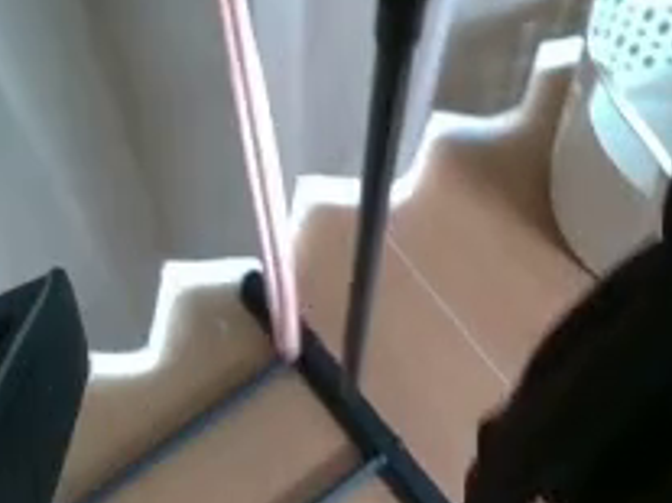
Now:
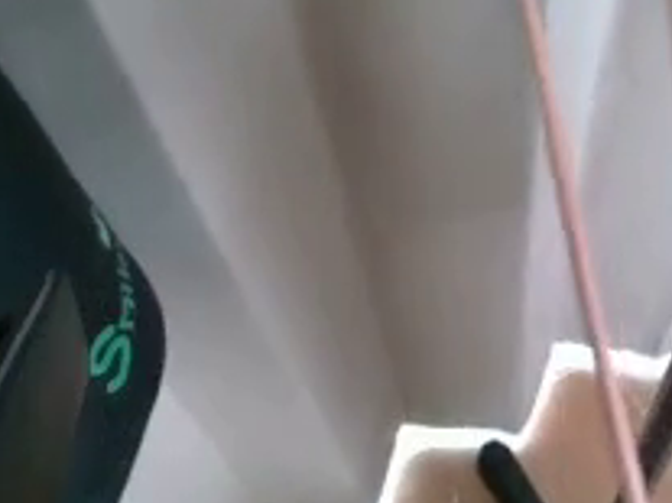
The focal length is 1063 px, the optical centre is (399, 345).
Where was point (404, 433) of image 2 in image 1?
[168, 269]
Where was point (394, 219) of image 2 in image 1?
[134, 38]
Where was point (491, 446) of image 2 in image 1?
[250, 276]
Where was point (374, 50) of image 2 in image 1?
out of view
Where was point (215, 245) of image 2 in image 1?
out of view
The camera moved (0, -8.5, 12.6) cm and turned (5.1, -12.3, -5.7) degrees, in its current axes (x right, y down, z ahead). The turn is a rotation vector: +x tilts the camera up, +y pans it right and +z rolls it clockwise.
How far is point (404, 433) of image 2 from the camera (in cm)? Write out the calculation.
In image 1: (168, 269)
Lens distortion: small
Corrected for the turn = (168, 269) rotated by (-5.1, 12.3, 5.7) degrees = (404, 354)
Disparity in y = 354 − 433 = -79 px
Pixels from centre = 354 − 345 = 9 px
Depth = (focal length × move down − pixels from centre × move ahead) ÷ disparity = (1063 × (-8.5) − 9 × 12.6) ÷ (-79) = (-9035.5 − 113.4) ÷ (-79) = -9148.9 ÷ (-79) = 115.8 cm
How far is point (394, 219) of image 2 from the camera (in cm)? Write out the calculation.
In image 1: (134, 38)
Lens distortion: small
Corrected for the turn = (134, 38) rotated by (-5.1, 12.3, 5.7) degrees = (396, 133)
Disparity in y = 133 − 219 = -86 px
Pixels from centre = 133 − 345 = -212 px
Depth = (focal length × move down − pixels from centre × move ahead) ÷ disparity = (1063 × (-8.5) − (-212) × 12.6) ÷ (-86) = (-9035.5 − (-2671.2)) ÷ (-86) = -6364.3 ÷ (-86) = 74.0 cm
